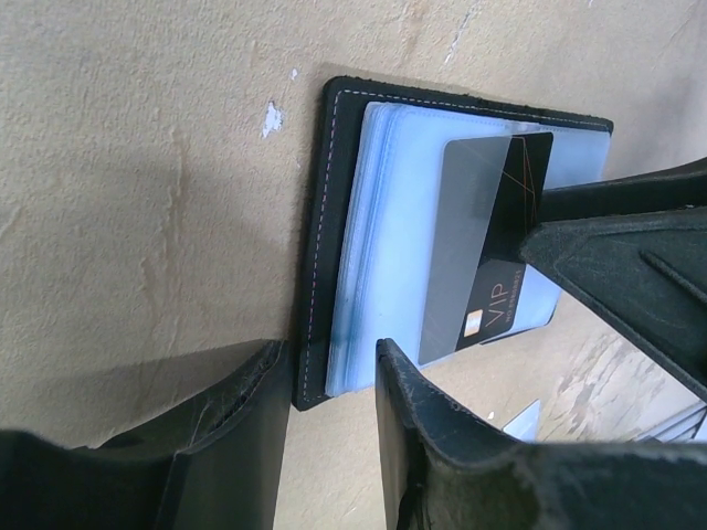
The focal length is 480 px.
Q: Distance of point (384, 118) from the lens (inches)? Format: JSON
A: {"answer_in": 5.1}
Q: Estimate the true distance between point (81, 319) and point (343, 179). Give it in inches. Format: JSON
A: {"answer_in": 2.9}
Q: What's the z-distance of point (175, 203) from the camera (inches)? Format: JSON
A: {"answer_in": 4.5}
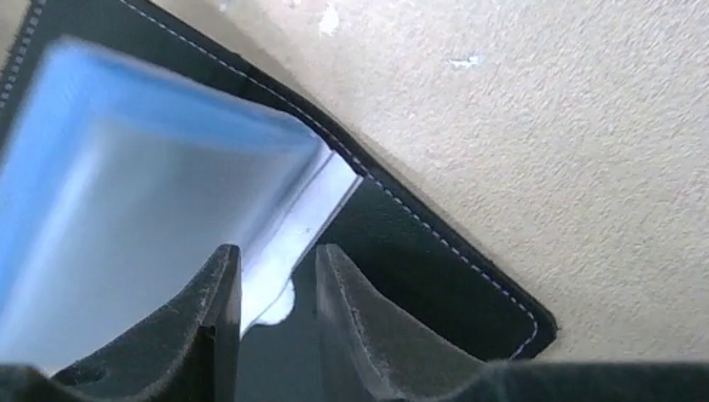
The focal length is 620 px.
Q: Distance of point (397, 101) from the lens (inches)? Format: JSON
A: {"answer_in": 6.2}
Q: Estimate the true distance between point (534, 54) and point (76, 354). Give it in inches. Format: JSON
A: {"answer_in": 5.5}
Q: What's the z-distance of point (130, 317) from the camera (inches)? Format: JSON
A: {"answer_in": 6.3}
